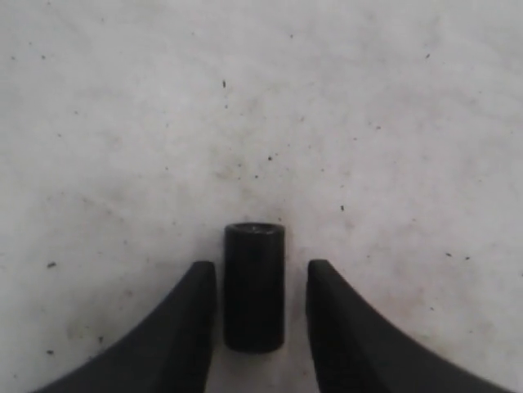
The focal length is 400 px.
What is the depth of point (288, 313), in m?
0.129
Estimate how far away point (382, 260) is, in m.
0.136
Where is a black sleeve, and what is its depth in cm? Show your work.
Pixel: (254, 286)
Opposite edges: (254, 223), (254, 353)
Size in the image = 353 − 223 = 130 px
True size ≈ 3.6 cm
Distance = focal length × true size / size in the image = 400 × 3.6 / 130 = 11.1 cm
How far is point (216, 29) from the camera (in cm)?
12.5
